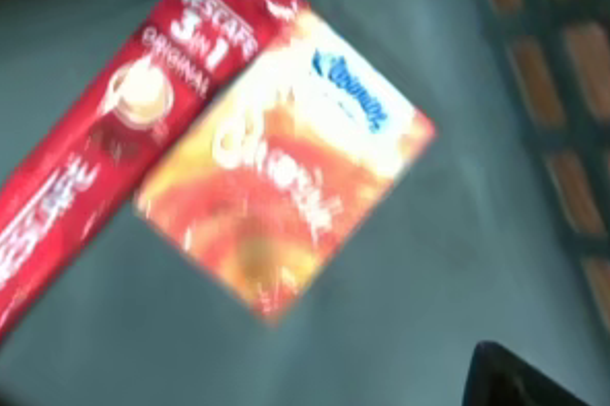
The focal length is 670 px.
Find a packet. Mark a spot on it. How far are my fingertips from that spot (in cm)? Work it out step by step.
Where the fingertips would meet: at (206, 381), depth ≈ 9.5 cm
Packet: at (227, 7), depth ≈ 19.8 cm
Forward = object depth − fingertip depth = 19.8 − 9.5 = 10.3 cm
Right of the fingertips ≈ 0.5 cm
Down from the fingertips ≈ -7.4 cm
Straight-line distance = √(forward² + right² + down²) = √(10.3² + 0.5² + (-7.4)²) = 12.7 cm
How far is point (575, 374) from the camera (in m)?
0.221
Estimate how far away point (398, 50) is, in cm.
21.3
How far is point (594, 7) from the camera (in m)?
0.162
